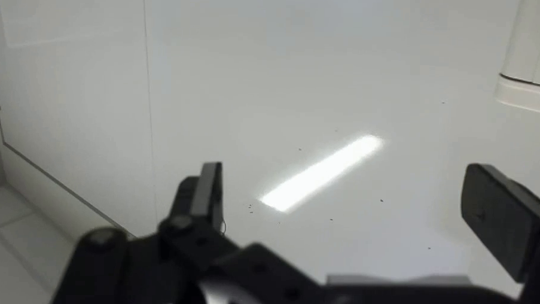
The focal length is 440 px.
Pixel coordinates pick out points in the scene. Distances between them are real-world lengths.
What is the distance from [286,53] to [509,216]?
0.718 metres

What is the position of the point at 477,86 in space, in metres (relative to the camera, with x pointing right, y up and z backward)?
(0.295, 0.094, -0.630)

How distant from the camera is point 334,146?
82.7 cm

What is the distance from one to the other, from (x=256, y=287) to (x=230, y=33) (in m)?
0.857

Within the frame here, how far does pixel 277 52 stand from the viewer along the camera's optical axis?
835mm

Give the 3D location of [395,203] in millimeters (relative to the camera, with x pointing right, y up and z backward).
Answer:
(222, -91, -789)

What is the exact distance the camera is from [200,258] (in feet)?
0.338

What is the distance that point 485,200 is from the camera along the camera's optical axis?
0.495 ft

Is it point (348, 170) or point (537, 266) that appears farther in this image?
point (348, 170)

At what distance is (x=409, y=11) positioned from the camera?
0.652m

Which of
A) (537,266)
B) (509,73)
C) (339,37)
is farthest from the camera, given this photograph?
(339,37)

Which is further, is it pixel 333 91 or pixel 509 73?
pixel 333 91

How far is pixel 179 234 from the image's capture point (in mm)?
112

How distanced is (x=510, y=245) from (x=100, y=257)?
0.386 ft

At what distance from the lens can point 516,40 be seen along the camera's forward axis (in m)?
0.334

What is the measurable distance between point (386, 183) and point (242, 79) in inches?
14.16

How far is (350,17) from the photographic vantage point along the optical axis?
0.714m

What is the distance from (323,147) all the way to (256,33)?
258mm

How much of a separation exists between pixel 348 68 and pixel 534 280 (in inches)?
26.85

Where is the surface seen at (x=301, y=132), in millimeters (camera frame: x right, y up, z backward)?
(61, 39, -868)

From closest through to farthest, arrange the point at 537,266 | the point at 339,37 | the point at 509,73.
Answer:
the point at 537,266
the point at 509,73
the point at 339,37

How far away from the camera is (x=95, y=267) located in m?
0.098

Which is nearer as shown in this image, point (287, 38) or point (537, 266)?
point (537, 266)
